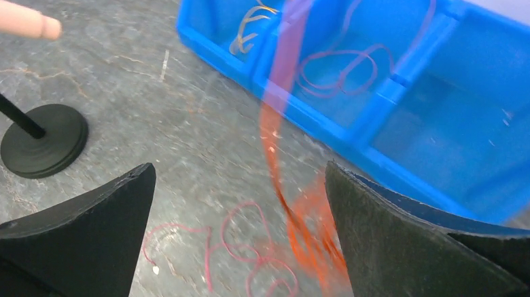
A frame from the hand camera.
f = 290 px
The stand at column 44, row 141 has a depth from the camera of 15.7 inches.
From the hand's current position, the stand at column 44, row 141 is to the left.
